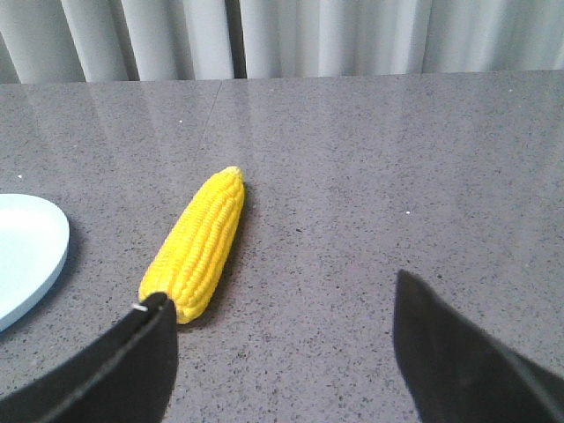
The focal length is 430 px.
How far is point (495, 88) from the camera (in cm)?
61.4
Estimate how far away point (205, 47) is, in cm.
66.2
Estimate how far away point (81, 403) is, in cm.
6.7
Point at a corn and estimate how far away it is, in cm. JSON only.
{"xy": [185, 270], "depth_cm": 30.4}
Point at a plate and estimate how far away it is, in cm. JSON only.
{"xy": [33, 225], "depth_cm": 41.1}
